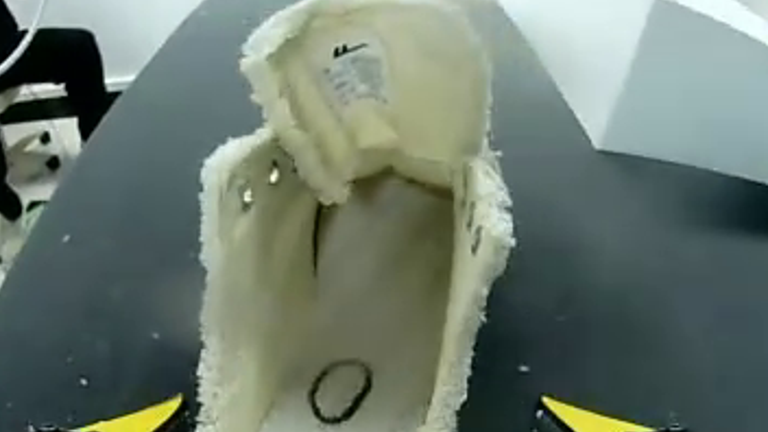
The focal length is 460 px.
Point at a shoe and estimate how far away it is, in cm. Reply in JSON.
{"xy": [356, 236], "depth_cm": 24.4}
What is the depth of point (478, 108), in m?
0.154
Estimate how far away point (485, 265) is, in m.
0.124
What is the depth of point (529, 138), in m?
0.339
